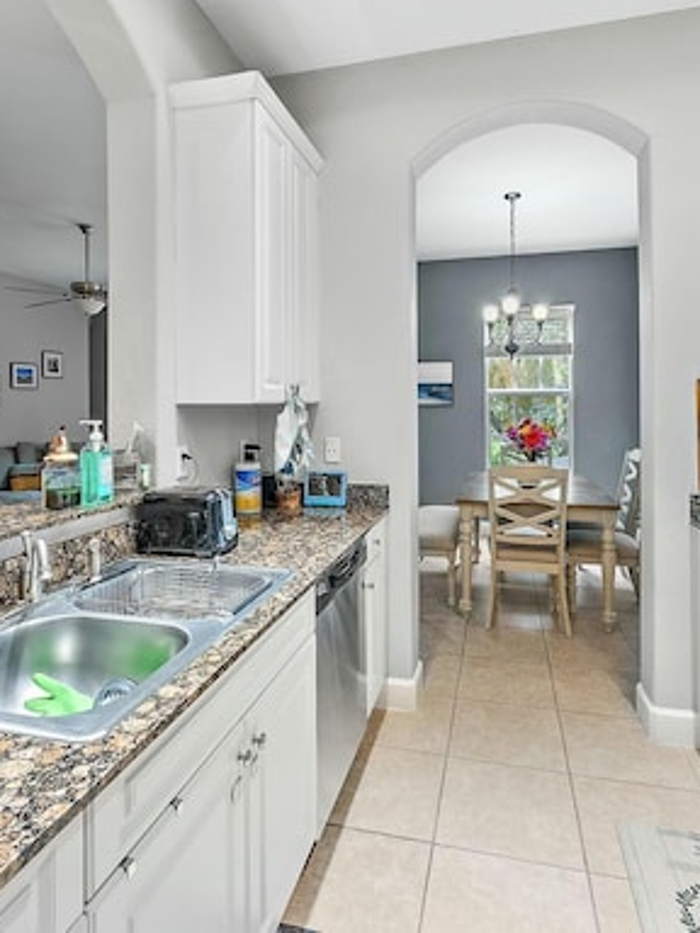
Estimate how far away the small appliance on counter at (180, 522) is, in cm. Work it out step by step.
Edge pixels: (135, 522), (237, 522)
Physical size ≈ 30.2 cm
Size in pixels = 237 - 135 = 102 px
Focal length ≈ 620 px
Depth = focal length * physical size / size in pixels = 620 * 30.2 / 102 = 183.6 cm
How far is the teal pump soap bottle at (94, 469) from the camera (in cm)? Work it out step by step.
Edge pixels: (94, 420), (98, 506)
Physical size ≈ 24.6 cm
Size in pixels = sqrt((98 - 94)^2 + (506 - 420)^2) = 86 px
Depth = focal length * physical size / size in pixels = 620 * 24.6 / 86 = 177.3 cm
